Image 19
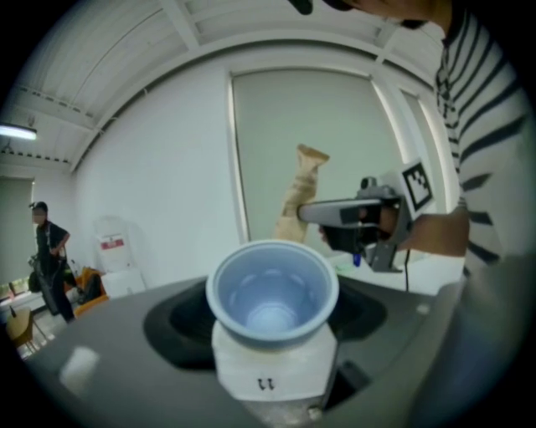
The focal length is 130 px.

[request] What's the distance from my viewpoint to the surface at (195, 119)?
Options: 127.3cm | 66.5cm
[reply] 66.5cm
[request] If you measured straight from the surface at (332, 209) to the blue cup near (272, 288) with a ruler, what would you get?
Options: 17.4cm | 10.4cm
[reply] 10.4cm
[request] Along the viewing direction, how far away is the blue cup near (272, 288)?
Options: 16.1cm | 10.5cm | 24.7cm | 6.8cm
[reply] 10.5cm
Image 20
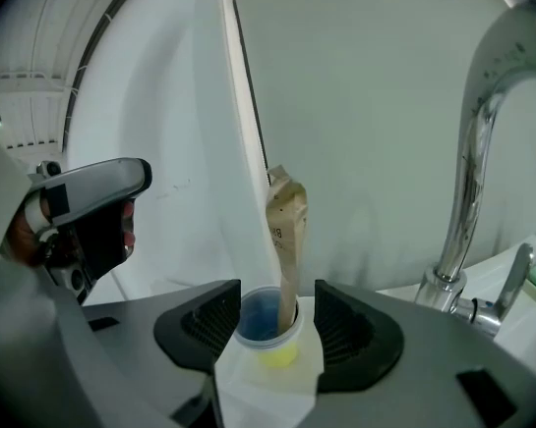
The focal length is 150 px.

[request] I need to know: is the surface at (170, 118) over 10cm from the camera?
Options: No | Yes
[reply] Yes
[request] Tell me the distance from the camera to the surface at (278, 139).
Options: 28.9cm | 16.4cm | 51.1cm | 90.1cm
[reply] 28.9cm
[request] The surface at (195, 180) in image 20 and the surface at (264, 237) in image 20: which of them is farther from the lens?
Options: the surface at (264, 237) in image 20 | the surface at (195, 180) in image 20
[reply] the surface at (264, 237) in image 20
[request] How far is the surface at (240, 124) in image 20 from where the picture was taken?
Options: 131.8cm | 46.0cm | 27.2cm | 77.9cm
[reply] 27.2cm
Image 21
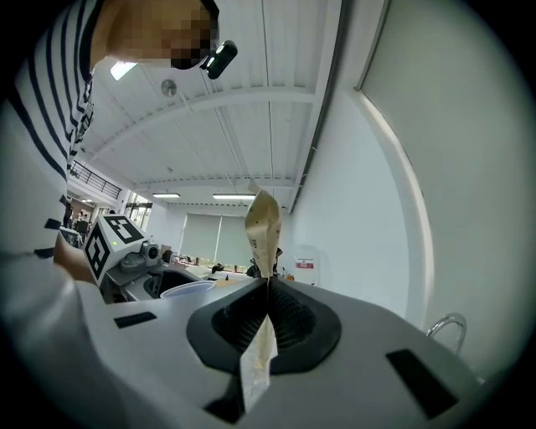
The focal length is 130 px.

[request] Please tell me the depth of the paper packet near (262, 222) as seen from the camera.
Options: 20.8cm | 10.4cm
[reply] 10.4cm
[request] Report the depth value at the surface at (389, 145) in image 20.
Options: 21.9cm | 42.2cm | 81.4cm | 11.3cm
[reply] 21.9cm
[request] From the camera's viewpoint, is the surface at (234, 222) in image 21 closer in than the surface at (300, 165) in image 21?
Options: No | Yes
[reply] No
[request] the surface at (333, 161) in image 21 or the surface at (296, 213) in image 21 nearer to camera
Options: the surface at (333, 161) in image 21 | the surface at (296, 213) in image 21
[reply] the surface at (333, 161) in image 21
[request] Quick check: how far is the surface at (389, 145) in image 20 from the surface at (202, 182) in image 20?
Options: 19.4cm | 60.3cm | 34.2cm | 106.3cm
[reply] 34.2cm
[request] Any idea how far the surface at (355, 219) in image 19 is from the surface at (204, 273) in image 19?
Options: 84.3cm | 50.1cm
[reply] 84.3cm
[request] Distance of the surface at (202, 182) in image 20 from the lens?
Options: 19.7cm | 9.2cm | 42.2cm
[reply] 19.7cm
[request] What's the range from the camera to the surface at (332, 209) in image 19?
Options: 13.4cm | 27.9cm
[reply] 13.4cm
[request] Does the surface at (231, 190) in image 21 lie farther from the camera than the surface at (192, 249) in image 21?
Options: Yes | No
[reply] No
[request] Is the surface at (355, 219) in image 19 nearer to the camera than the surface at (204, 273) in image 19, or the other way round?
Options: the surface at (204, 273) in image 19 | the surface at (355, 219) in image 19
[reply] the surface at (355, 219) in image 19
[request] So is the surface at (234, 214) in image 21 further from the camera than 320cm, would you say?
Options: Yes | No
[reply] Yes
